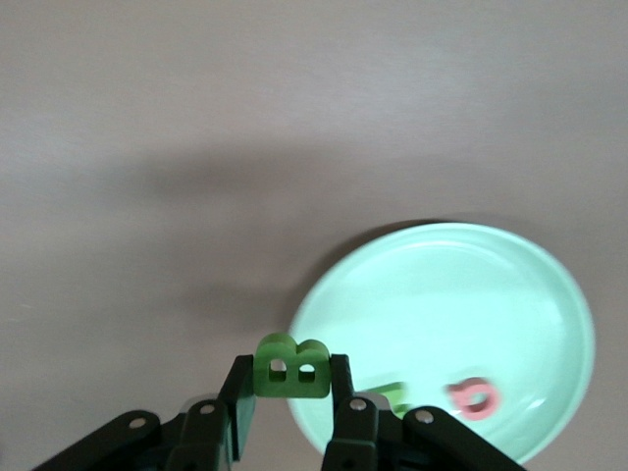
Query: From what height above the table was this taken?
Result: The camera is at 24.2 cm.
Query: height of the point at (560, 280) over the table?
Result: It's 2.3 cm up.
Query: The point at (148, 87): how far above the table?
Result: It's 0.0 cm up.
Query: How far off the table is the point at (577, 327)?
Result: It's 2.2 cm up.
